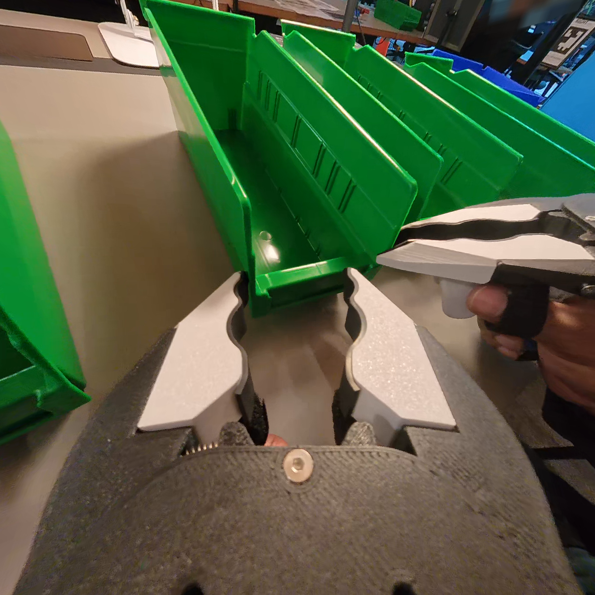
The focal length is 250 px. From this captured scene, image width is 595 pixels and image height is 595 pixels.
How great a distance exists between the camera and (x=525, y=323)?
0.14 meters

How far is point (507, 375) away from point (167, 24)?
43.8 centimetres

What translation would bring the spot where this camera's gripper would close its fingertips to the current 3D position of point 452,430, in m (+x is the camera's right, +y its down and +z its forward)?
(0.037, 0.048, -0.092)

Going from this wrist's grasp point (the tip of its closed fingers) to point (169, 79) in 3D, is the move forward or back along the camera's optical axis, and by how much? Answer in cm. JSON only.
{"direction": "forward", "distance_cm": 4.8}

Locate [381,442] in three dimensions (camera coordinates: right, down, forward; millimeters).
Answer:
(23, 40, 68)

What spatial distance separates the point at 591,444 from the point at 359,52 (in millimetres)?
455

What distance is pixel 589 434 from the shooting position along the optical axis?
0.17 metres

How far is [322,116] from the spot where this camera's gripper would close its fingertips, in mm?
126

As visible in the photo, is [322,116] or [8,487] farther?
[322,116]

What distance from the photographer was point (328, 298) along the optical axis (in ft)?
0.70

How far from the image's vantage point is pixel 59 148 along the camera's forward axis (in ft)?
0.78

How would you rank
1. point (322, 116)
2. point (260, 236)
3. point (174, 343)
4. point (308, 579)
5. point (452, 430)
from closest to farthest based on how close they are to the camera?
point (308, 579) < point (452, 430) < point (174, 343) < point (322, 116) < point (260, 236)

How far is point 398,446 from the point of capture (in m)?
0.06

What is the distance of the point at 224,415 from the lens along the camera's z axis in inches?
2.66

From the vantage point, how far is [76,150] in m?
0.24

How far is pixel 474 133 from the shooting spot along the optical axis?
229 mm

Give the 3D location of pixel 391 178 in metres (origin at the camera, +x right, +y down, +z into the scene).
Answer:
(0.056, -0.071, 0.149)

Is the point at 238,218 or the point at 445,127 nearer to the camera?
the point at 238,218

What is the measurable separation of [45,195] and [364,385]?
0.29 metres

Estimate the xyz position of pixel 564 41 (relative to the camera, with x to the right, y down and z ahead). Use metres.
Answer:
(2.032, -1.947, 1.902)

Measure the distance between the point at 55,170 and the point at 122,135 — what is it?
0.271ft

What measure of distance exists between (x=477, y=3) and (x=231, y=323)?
2180mm

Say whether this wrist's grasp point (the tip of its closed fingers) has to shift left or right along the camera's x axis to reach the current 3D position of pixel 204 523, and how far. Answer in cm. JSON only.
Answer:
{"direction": "left", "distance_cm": 1.6}

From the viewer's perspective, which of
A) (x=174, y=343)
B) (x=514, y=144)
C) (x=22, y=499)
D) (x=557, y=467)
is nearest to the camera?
(x=174, y=343)

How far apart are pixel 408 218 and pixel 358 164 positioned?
6.4cm

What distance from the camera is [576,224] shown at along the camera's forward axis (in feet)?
0.48

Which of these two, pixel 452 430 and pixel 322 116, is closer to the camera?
pixel 452 430
